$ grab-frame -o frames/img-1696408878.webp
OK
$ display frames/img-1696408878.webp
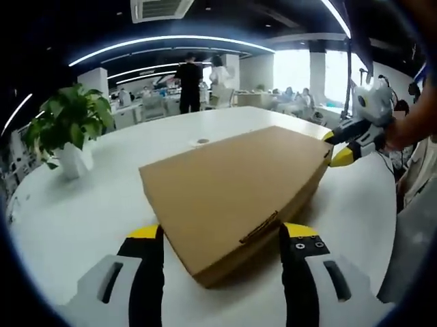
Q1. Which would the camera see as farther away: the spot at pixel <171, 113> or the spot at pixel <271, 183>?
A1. Out of the spot at pixel <171, 113> and the spot at pixel <271, 183>, the one further from the camera is the spot at pixel <171, 113>.

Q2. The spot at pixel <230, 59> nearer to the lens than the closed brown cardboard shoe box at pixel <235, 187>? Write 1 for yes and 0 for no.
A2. 0

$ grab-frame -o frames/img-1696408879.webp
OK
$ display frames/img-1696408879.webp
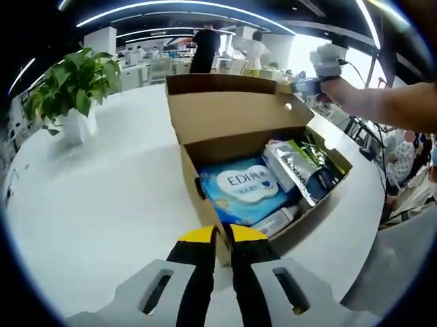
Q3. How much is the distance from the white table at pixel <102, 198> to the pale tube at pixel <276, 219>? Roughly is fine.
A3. The pale tube at pixel <276, 219> lies at a distance from the white table at pixel <102, 198> of about 1 foot.

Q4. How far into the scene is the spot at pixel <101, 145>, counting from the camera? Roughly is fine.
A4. The spot at pixel <101, 145> appears at a camera distance of 1 foot.

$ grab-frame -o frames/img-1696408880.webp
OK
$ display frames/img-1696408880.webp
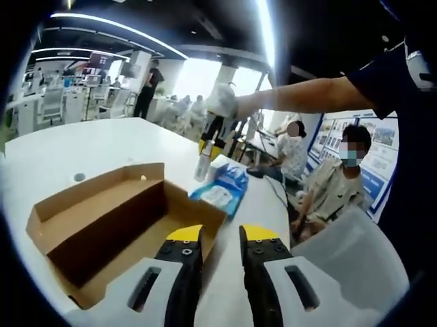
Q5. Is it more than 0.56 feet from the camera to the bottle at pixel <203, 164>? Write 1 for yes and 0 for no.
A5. 1

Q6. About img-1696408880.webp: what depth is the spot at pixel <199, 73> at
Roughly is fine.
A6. As far as I can tell, the spot at pixel <199, 73> is 14 feet from the camera.

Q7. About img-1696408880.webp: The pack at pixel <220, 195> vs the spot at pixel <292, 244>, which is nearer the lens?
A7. Checking the pack at pixel <220, 195> against the spot at pixel <292, 244>, the one with less depth is the pack at pixel <220, 195>.

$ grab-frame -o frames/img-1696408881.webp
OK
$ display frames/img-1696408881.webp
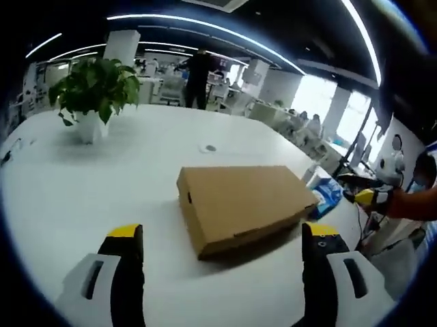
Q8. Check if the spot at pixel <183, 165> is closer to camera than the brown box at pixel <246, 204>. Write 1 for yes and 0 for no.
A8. 0

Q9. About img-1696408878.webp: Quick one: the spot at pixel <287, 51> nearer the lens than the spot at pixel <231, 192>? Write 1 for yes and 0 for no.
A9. 0

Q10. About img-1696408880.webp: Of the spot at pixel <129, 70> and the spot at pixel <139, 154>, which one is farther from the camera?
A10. Seen from the camera, of the spot at pixel <139, 154> and the spot at pixel <129, 70> the further one is the spot at pixel <129, 70>.

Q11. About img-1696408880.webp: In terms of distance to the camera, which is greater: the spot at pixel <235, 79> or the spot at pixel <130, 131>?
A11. Comparing how far the spot at pixel <235, 79> and the spot at pixel <130, 131> are from the camera, the farther is the spot at pixel <235, 79>.

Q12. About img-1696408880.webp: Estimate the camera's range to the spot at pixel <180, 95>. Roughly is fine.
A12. The distance from the camera to the spot at pixel <180, 95> comes out to 15 feet.

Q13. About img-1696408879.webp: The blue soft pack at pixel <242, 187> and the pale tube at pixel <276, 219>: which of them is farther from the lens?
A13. Seen from the camera, of the blue soft pack at pixel <242, 187> and the pale tube at pixel <276, 219> the further one is the blue soft pack.

